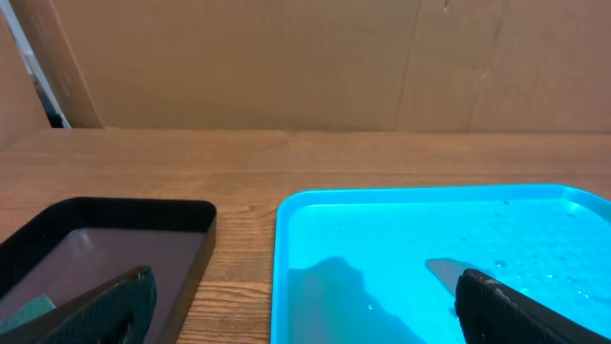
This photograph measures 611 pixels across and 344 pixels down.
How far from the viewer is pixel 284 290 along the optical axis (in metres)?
0.284

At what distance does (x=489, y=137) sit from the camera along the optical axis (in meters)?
0.589

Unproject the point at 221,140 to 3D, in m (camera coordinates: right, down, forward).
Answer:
(-0.156, -0.059, 0.573)

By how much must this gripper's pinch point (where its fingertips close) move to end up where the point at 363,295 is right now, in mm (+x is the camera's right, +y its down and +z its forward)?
(53, 78, 187)

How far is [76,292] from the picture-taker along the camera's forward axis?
0.281 meters

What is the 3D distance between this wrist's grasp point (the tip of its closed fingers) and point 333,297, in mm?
204

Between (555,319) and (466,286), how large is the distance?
2.7 cm

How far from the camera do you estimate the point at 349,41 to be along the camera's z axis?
527 millimetres

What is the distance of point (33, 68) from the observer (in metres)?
0.580

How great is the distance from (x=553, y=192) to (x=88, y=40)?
30.67 inches

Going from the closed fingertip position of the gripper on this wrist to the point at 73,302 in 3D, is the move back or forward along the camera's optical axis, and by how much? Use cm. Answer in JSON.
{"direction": "back", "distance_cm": 2.7}

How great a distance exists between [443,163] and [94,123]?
0.677 metres

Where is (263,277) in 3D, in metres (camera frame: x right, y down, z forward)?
(-0.043, 0.102, 0.303)

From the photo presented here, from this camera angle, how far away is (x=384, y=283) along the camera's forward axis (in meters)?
0.294

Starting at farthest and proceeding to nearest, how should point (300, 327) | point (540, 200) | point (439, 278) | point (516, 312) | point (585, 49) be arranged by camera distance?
point (585, 49), point (540, 200), point (439, 278), point (300, 327), point (516, 312)

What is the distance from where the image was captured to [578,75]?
0.545m

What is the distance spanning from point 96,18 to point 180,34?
0.145 m

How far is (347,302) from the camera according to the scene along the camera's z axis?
0.906 feet

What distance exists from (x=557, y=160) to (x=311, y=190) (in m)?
0.427

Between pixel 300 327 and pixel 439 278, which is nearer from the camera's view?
pixel 300 327

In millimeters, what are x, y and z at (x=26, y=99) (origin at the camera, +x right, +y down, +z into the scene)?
(-543, -141, 595)

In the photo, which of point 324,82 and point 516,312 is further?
point 324,82

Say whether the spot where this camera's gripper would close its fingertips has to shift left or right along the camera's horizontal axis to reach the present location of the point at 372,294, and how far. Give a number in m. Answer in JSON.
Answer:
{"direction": "right", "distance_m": 0.062}

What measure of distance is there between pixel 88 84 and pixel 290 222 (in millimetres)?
512

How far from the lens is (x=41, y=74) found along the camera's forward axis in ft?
1.919

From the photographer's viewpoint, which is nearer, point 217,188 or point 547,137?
point 217,188

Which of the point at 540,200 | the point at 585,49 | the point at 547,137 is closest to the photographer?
the point at 540,200
